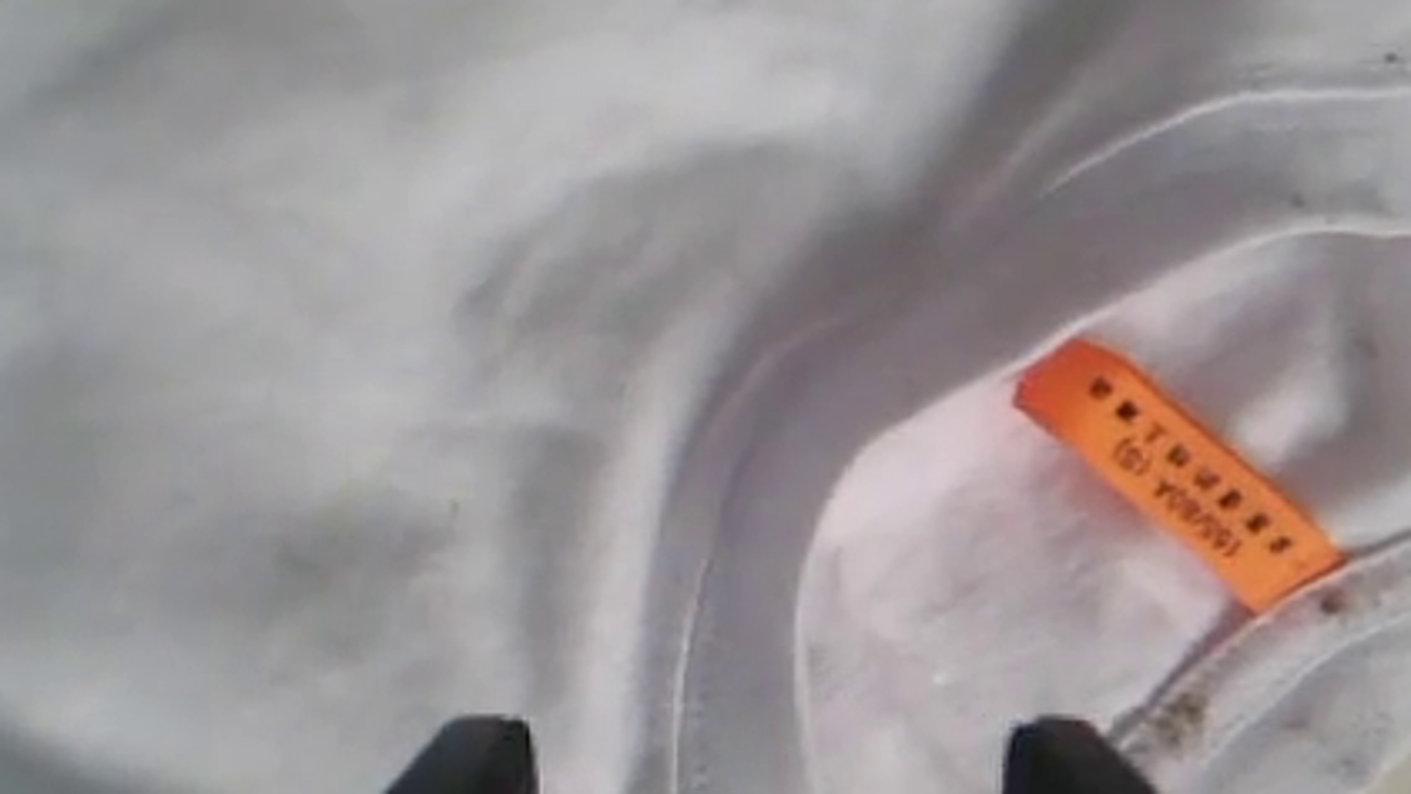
Query: Looking at the picture, what's the actual width of the orange tag, in centimeters? Just the number.
Result: 1.4
Query: What distance separates the collar from the camera, in centimeters? Just the number.
Result: 19.6
